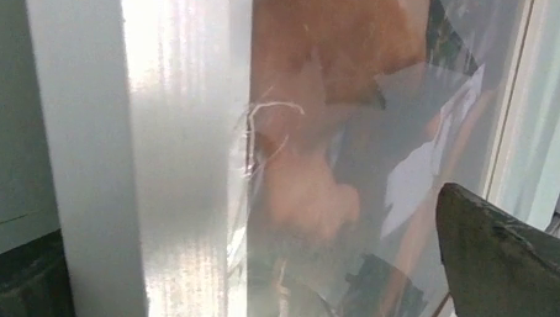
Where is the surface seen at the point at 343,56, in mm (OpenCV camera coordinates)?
(24, -39, 198)

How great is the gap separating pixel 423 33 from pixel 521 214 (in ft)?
1.340

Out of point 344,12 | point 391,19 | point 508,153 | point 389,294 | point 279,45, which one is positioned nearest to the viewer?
point 279,45

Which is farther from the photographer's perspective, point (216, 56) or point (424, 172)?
point (424, 172)

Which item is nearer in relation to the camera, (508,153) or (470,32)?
(470,32)

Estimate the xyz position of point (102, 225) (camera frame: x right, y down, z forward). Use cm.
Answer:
(-2.7, 1.0, 8.4)

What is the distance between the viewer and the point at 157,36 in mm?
71

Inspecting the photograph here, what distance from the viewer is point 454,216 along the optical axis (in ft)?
0.427

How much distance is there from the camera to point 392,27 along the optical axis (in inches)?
8.69

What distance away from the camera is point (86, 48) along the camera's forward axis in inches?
2.74

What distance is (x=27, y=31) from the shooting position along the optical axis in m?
0.112

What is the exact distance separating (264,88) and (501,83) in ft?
0.861

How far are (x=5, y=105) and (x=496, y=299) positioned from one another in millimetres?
109

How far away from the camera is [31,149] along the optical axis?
0.122m

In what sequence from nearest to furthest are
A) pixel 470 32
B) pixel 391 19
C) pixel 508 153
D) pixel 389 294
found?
pixel 391 19
pixel 470 32
pixel 389 294
pixel 508 153

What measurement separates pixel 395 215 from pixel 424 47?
0.309 feet

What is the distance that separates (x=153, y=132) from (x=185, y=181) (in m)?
0.012

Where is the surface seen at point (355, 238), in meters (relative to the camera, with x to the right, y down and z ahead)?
(0.038, 0.039, 0.264)

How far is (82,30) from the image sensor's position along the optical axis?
0.068 meters

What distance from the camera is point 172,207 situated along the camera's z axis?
0.085 metres

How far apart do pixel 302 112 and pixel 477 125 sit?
0.698 ft

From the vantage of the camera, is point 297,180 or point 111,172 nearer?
point 111,172

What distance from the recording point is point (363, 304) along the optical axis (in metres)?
0.301
